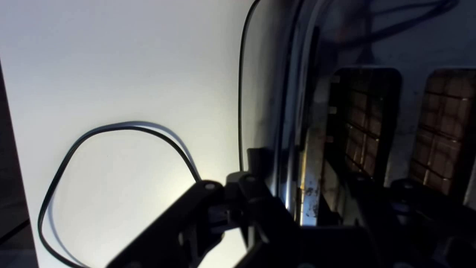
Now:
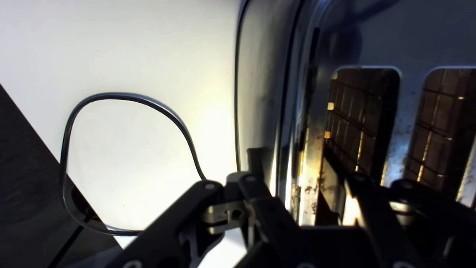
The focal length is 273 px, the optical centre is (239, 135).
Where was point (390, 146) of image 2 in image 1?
moved
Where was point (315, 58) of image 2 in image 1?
moved
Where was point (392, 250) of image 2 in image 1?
on the gripper
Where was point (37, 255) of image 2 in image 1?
out of view
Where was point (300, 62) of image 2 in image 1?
moved
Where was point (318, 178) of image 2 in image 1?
moved
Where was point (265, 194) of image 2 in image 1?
on the gripper
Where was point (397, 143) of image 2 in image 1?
moved
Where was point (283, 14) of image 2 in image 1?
moved
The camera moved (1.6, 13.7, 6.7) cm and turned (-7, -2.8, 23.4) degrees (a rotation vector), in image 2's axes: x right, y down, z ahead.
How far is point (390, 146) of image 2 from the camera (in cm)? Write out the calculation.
Match in image 1: it moved, so can't triangulate
Depth by eye ≈ 14.9 cm
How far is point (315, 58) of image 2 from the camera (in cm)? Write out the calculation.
Match in image 1: it moved, so can't triangulate
Depth by eye ≈ 13.4 cm
